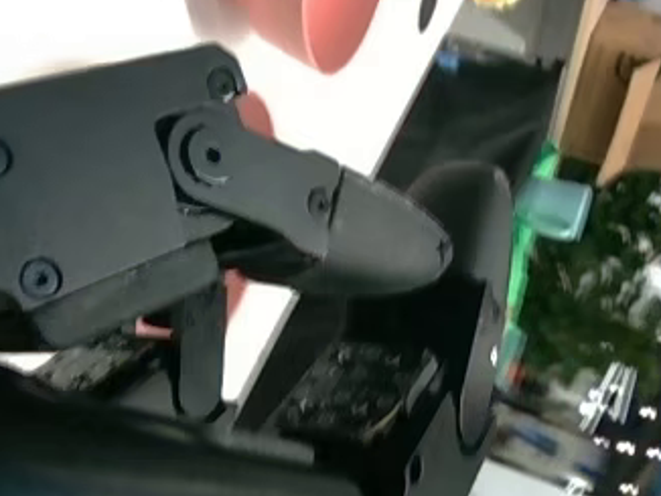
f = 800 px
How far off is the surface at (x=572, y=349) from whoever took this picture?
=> 3.386 meters
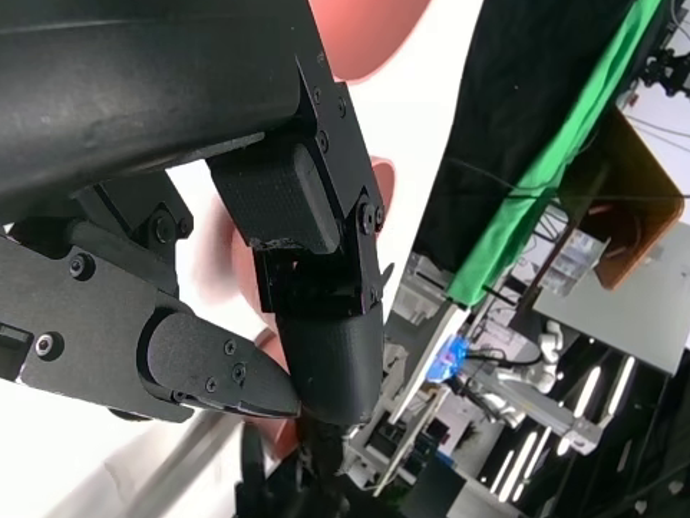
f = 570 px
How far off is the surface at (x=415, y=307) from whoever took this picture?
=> 1.596 meters
